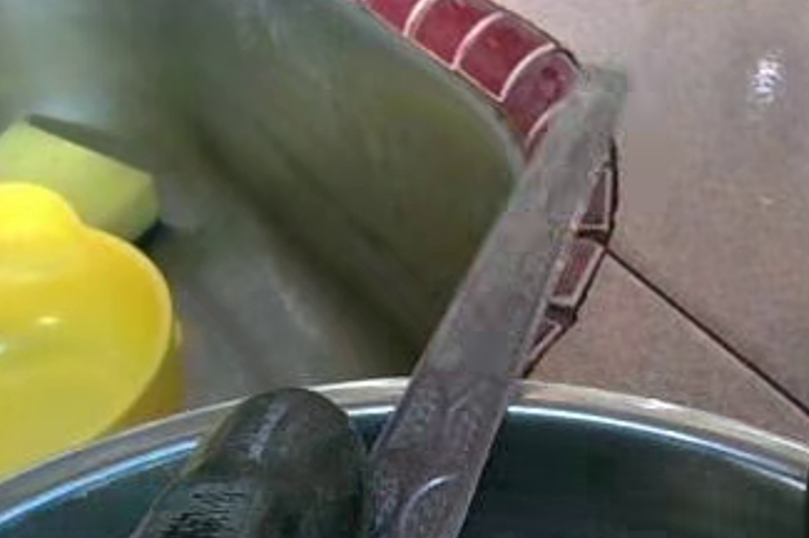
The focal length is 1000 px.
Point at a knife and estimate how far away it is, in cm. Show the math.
Position in the image: (496, 310)
Edges: (407, 386), (498, 422)
Size in the image = √((498 − 407)² + (422 − 386)²) = 98 px
Physical size ≈ 1.1 cm
Depth = focal length × physical size / size in the image = 1000 × 1.1 / 98 = 11.2 cm
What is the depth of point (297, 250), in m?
0.367
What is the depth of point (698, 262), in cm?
17.6
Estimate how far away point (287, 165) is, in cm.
34.2
